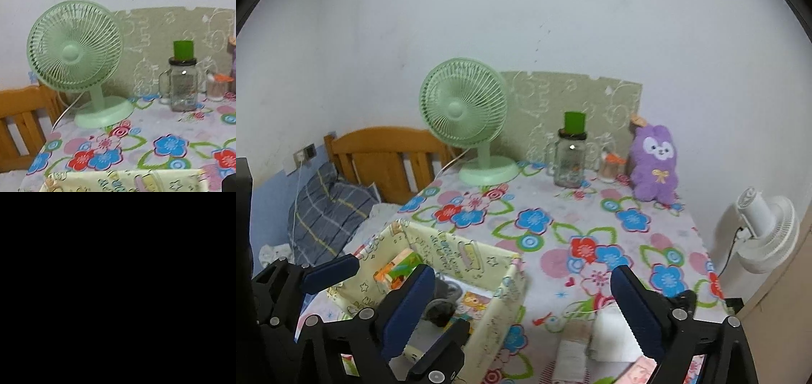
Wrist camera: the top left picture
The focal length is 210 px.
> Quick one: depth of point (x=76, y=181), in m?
0.24 m.
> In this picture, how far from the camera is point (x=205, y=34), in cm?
It's roughly 60 cm from the lens.
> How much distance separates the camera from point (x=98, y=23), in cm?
43 cm.
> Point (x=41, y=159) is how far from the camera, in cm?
It's about 47 cm away.
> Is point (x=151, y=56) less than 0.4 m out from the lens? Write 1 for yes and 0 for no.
0
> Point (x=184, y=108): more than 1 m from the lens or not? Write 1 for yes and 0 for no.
0
